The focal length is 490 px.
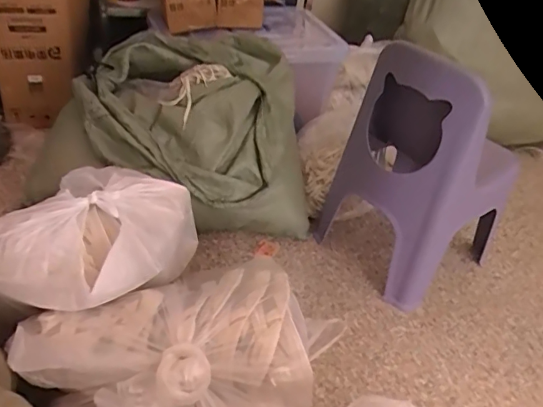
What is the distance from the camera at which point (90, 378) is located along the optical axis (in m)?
0.727

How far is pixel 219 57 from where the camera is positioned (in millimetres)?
1282

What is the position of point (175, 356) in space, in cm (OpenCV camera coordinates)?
(-14.1, 22.4, 71.6)

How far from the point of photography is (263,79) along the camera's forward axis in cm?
121.0

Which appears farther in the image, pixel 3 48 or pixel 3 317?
pixel 3 48

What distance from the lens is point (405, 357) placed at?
1.069 m

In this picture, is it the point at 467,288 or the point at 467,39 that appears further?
the point at 467,39

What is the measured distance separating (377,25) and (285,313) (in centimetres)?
142.8

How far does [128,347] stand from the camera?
2.485 ft

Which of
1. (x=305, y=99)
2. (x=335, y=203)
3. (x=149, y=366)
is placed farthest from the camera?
(x=305, y=99)

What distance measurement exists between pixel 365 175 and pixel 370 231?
0.953 ft

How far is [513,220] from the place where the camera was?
4.992 feet

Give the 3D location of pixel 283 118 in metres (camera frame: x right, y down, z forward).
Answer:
(0.029, -0.210, 1.207)

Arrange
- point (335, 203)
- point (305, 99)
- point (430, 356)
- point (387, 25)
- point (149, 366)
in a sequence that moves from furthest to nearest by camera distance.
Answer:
point (387, 25) → point (305, 99) → point (335, 203) → point (430, 356) → point (149, 366)

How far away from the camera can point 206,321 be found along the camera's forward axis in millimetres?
790

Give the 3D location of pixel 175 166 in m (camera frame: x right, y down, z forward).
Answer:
(-0.218, -0.085, 1.109)

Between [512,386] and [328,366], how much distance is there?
40.5 cm

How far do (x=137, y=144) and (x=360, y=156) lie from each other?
1.663 feet

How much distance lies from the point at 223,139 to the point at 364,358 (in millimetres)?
573

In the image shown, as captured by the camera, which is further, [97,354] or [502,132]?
[502,132]

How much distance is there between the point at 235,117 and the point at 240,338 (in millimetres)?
557

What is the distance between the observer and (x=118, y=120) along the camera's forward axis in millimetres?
1106

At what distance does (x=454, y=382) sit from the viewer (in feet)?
3.406
